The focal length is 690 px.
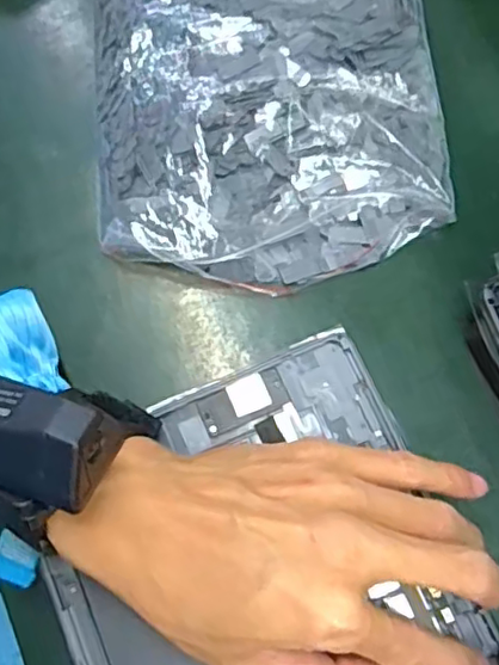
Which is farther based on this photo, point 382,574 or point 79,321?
point 79,321

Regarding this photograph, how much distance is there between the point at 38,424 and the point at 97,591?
11.8cm

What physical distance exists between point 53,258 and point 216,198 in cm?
9.2

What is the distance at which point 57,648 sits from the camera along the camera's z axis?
325 mm

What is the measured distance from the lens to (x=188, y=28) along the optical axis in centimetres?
36.9

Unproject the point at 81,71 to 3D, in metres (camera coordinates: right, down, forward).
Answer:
(-0.096, -0.149, 0.386)

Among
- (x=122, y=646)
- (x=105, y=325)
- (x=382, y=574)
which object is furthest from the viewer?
(x=105, y=325)

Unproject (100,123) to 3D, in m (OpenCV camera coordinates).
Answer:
(-0.081, -0.113, 0.366)

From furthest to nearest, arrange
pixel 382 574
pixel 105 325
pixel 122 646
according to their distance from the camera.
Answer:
pixel 105 325
pixel 122 646
pixel 382 574

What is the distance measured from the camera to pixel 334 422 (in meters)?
0.315

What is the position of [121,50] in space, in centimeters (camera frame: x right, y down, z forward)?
(-7.1, -15.4, 37.2)

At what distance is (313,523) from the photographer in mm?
247

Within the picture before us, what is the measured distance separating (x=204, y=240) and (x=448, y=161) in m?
0.136

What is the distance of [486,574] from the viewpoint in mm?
252

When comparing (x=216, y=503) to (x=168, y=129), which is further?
(x=168, y=129)

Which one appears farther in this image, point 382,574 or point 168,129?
point 168,129

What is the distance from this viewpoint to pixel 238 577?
244 millimetres

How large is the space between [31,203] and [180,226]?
0.295 ft

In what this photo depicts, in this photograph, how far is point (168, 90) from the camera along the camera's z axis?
359 millimetres

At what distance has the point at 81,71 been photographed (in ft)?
1.265

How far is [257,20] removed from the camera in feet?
1.210

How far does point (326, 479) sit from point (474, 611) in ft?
0.325

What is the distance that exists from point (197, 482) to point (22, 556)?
0.090 metres
